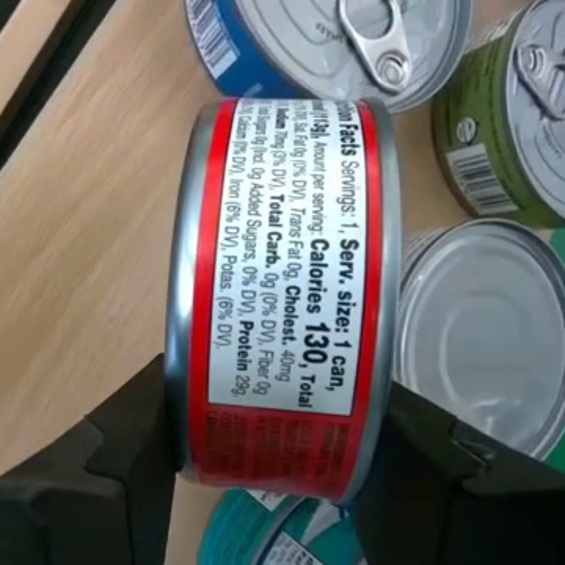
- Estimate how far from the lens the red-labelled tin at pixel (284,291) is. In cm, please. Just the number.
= 7.2
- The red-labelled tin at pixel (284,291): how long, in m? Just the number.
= 0.065
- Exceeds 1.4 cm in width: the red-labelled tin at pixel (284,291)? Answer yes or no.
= yes
